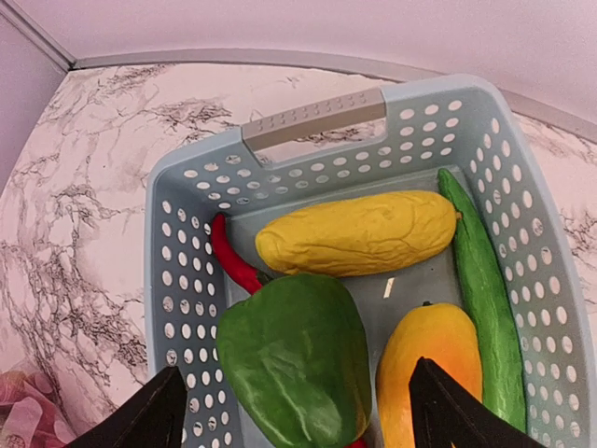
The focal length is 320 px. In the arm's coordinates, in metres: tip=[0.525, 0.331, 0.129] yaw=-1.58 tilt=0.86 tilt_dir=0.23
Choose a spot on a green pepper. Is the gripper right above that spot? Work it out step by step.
Green pepper: at (291, 343)
Going straight down, the gripper lands at: (317, 372)
Offset right in the image ≈ -0.011 m
Offset up in the image ≈ 0.013 m
Image right, in the arm's axes = (cos(yaw), sin(yaw)) = (cos(-1.58), sin(-1.58)) = (-0.009, -1.000)
Image up, in the arm's axes = (-sin(yaw), cos(yaw)) = (1.000, -0.009)
Move = offset right · image right + offset up · image up = -0.011 · (-0.009, -1.000) + 0.013 · (1.000, -0.009) = (0.013, 0.011) m
Target = tip + move = (0.525, 0.331) + (0.013, 0.011) = (0.538, 0.342) m
Length of the move = √(0.013² + 0.011²) = 0.017 m
Lined up (within 0.02 m)? 0.017 < 0.02, so yes
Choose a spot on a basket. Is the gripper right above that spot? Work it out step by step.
Basket: at (451, 121)
Going straight down, the gripper lands at: (317, 372)
Offset right in the image ≈ 0.082 m
Offset up in the image ≈ 0.130 m
Image right, in the arm's axes = (cos(yaw), sin(yaw)) = (cos(-1.58), sin(-1.58)) = (-0.009, -1.000)
Image up, in the arm's axes = (-sin(yaw), cos(yaw)) = (1.000, -0.009)
Move = offset right · image right + offset up · image up = 0.082 · (-0.009, -1.000) + 0.130 · (1.000, -0.009) = (0.129, -0.083) m
Target = tip + move = (0.525, 0.331) + (0.129, -0.083) = (0.654, 0.248) m
Length of the move = √(0.129² + (-0.083)²) = 0.153 m
Lined up (within 0.02 m)? 0.153 ≥ 0.02, so no
